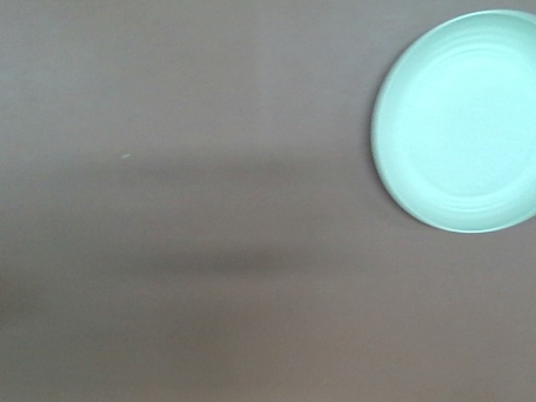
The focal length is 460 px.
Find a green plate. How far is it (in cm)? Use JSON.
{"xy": [487, 111], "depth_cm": 48.6}
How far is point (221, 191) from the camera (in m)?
0.539
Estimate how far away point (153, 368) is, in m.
0.630
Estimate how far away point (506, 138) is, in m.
0.493
